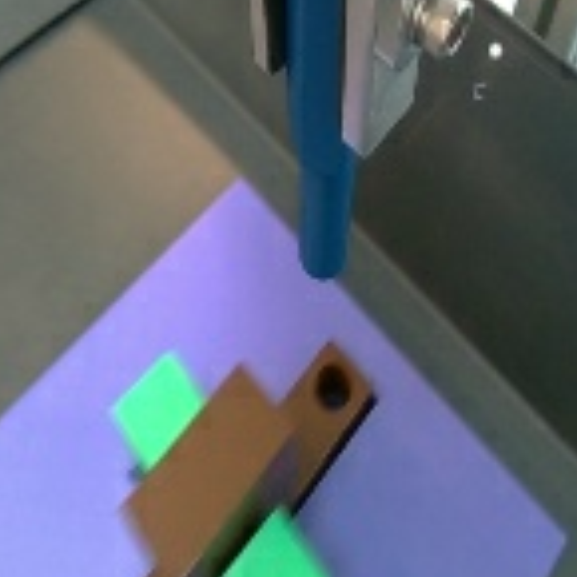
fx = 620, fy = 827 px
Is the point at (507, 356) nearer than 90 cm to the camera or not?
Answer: yes
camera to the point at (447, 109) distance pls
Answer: approximately 34.9 cm
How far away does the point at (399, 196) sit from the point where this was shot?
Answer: approximately 39.8 cm
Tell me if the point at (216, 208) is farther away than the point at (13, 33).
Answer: no
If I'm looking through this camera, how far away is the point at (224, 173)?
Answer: approximately 44.7 cm
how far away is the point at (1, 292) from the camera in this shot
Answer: approximately 40.8 cm
